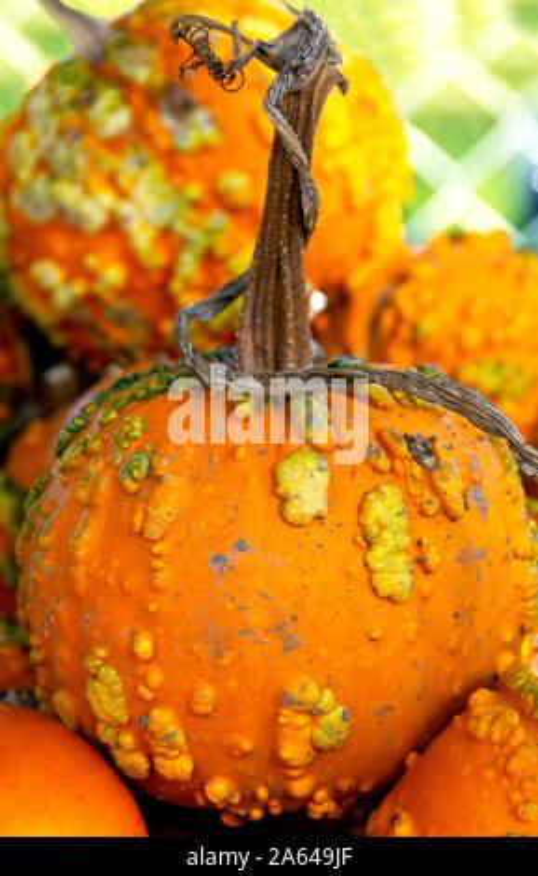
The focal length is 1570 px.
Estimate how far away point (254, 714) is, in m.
0.526
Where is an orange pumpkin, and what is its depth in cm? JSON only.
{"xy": [269, 554], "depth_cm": 52.3}
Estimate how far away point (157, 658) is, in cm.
52.9
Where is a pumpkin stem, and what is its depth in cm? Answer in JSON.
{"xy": [285, 187], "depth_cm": 53.2}
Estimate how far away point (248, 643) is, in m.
0.523
